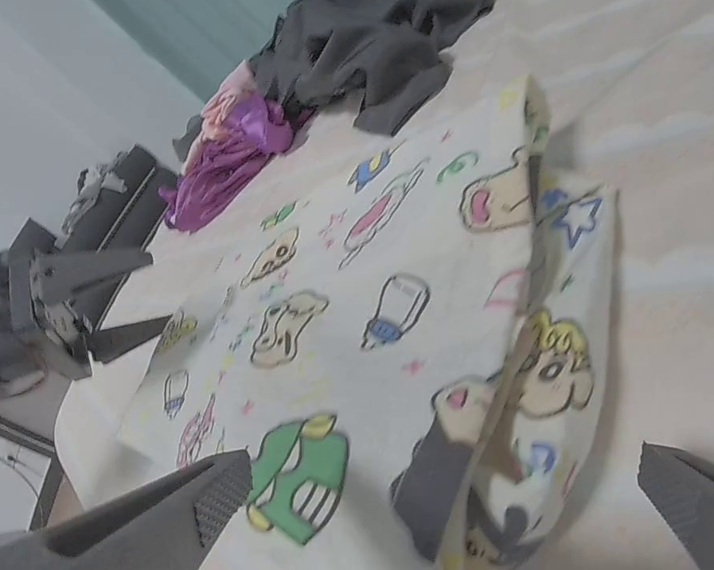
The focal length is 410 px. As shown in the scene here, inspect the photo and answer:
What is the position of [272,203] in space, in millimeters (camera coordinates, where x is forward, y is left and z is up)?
(430, 90, 84)

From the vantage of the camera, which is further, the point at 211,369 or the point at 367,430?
the point at 211,369

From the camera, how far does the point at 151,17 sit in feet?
6.043

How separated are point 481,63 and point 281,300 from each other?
0.243m

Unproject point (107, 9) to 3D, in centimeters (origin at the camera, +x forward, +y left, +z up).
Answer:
(184.6, 143.3, 145.0)

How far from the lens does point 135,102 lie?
6.721ft

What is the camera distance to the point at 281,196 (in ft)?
1.384

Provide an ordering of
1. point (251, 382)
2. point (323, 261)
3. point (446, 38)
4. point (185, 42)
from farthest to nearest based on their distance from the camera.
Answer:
point (185, 42) → point (446, 38) → point (323, 261) → point (251, 382)

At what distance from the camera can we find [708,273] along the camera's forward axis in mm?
112

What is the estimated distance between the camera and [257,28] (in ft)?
5.699

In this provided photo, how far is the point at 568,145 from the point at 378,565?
20.0 centimetres

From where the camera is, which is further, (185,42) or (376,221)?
(185,42)

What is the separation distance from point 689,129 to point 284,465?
0.218 m

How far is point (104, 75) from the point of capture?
6.266 ft

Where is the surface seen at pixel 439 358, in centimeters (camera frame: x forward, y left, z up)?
(12.8, -2.6, -2.3)

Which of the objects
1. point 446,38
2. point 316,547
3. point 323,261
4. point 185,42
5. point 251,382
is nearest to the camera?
point 316,547

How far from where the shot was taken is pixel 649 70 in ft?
0.556

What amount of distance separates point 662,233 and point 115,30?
2.675 m

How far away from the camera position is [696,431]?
9.5 cm

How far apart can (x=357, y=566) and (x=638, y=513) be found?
0.270ft

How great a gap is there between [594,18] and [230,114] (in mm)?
430

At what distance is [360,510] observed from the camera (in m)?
0.110

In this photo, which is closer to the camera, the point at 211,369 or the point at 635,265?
the point at 635,265
